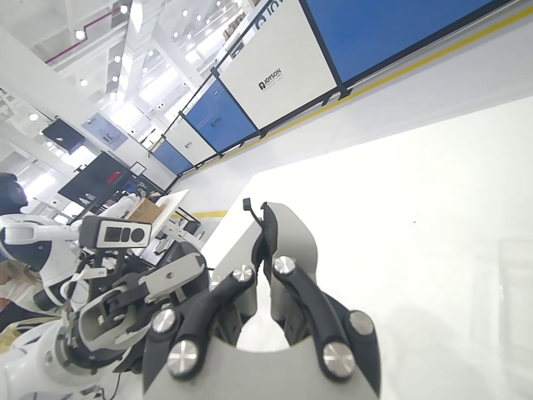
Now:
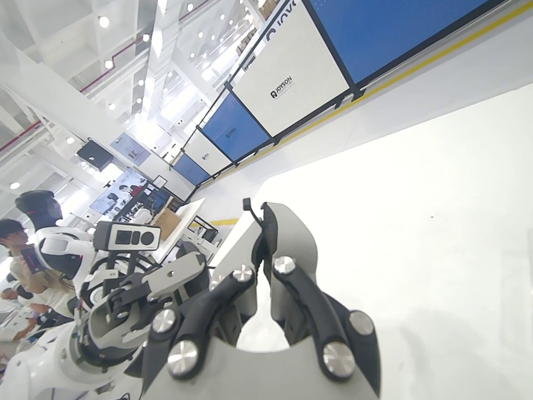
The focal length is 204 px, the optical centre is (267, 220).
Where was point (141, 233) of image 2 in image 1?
[131, 229]
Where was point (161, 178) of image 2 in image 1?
[140, 165]
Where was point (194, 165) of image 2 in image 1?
[175, 153]
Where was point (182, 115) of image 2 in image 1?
[163, 99]
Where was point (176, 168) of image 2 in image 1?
[156, 155]
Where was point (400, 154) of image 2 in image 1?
[387, 160]
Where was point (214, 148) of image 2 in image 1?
[198, 137]
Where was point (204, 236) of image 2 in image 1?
[185, 228]
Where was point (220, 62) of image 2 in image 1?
[205, 45]
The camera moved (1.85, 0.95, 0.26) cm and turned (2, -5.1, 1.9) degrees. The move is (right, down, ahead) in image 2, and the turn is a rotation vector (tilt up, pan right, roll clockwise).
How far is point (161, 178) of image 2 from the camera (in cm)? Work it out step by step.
In image 1: (140, 165)
Lens distortion: small
With the camera's turn undone = (140, 165) rotated by (-2, 5.1, -1.9) degrees = (163, 179)
Parallax in x = 163 - 161 = 2 px, too small to triangulate
Depth by eye ≈ 485.3 cm
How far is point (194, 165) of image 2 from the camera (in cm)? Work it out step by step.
In image 1: (175, 153)
Lens distortion: small
With the camera's turn undone = (175, 153) rotated by (-2, 5.1, -1.9) degrees = (195, 166)
Parallax in x = 195 - 194 = 1 px, too small to triangulate
Depth by eye ≈ 464.8 cm
